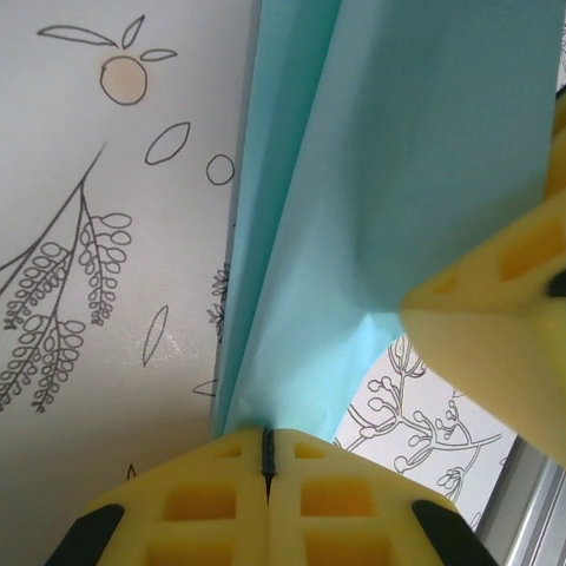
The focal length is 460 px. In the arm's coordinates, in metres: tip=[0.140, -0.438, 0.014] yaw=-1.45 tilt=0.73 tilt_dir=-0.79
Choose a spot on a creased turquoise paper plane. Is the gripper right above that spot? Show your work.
Creased turquoise paper plane: at (407, 155)
Where the gripper would land: (257, 447)
Gap right in the picture ≈ 0.021 m
Gap up in the picture ≈ 0.059 m
Picture right, in the arm's axes = (cos(yaw), sin(yaw)) = (cos(-1.45), sin(-1.45)) = (0.121, -0.993)
Picture up, in the arm's axes = (-sin(yaw), cos(yaw)) = (0.993, 0.121)
Move = gap right * picture right + gap up * picture up = 0.021 * (0.121, -0.993) + 0.059 * (0.993, 0.121) = (0.061, -0.014) m
New position = tip + move = (0.140, -0.438) + (0.061, -0.014) = (0.201, -0.452) m
Distance to move = sqrt(0.061^2 + (-0.014)^2) = 0.063 m
Lined up (within 0.02 m)? 0.063 >= 0.02, so no
